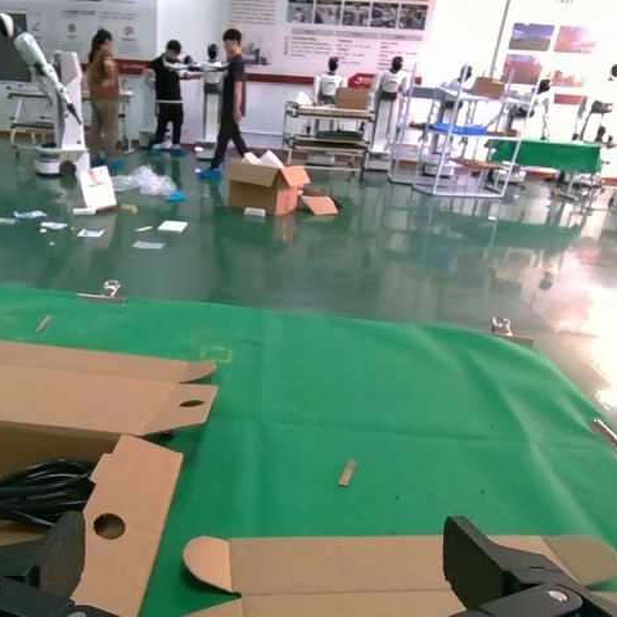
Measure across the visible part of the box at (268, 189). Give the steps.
Actual span ≈ 55.3 cm
Opposite edges: (230, 187), (297, 191)
Span in the image = √((297 − 230)² + (191 − 187)²) = 67 px
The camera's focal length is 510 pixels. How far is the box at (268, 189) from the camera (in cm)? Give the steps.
Distance from the camera = focal length × actual span ÷ span in the image = 510 × 55.3 ÷ 67 = 420.9 cm
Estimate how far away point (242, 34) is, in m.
5.32
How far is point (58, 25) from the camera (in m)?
5.39
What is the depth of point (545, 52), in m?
4.96
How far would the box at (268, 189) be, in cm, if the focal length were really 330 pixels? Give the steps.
Distance from the camera = focal length × actual span ÷ span in the image = 330 × 55.3 ÷ 67 = 272.4 cm
